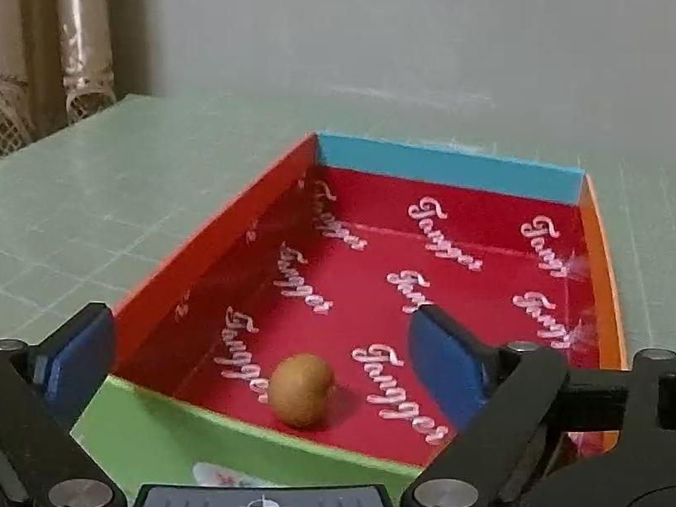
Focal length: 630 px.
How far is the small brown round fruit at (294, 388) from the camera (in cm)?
23.3
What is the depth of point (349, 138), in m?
0.369
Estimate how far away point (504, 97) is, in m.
0.563
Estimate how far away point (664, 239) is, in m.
0.355
